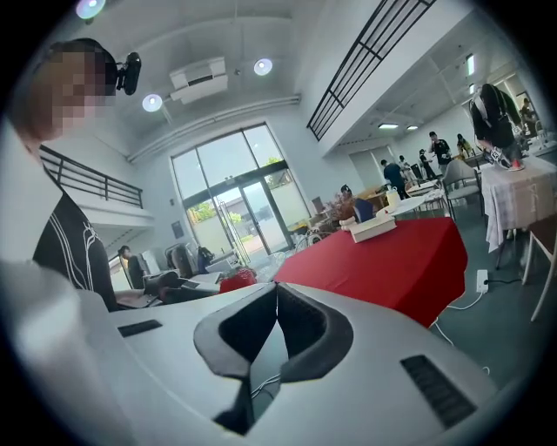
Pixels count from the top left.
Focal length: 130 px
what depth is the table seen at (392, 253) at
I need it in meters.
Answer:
0.352 meters.
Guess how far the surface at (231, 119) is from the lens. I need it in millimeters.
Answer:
The depth is 3538 millimeters.
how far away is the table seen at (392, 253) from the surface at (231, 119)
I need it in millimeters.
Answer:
I get 5044 millimeters.
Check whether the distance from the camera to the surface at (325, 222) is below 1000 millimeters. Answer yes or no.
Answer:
no
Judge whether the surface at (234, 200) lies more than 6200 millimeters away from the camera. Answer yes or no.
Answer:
no
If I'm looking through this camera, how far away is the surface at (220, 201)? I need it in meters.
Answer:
That's 3.643 meters.
